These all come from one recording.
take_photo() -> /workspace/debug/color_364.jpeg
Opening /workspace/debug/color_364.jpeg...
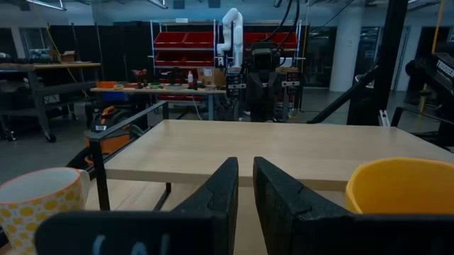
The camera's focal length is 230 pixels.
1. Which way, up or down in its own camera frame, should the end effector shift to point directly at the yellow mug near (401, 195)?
down
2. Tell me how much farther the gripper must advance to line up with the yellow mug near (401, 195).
approx. 3.8 centimetres
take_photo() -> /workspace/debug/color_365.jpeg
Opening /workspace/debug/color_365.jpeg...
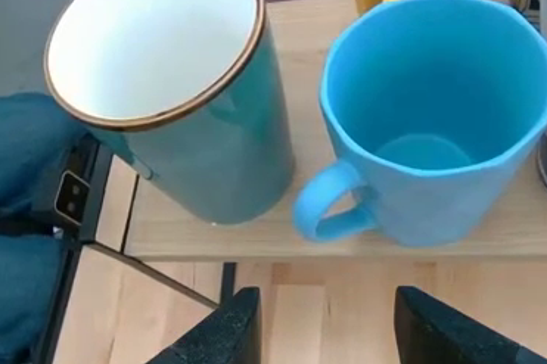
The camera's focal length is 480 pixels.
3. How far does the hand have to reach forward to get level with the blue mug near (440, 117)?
approx. 17.6 centimetres
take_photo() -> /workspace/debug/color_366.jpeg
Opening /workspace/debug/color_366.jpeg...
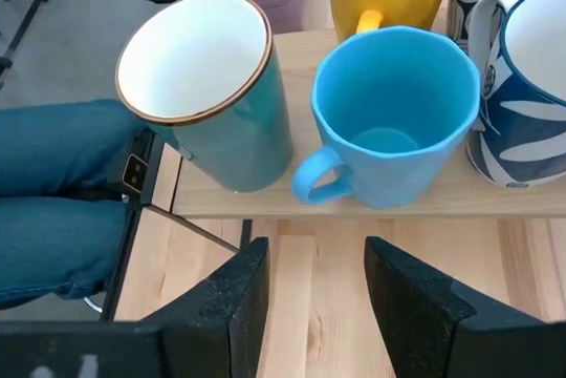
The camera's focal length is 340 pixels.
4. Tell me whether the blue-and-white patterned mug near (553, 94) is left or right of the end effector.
right
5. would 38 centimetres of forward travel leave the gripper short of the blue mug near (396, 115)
no
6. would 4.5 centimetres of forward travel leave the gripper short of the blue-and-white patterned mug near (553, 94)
yes
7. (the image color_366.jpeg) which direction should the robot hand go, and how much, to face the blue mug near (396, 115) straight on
7.4 centimetres right, 1.6 centimetres up
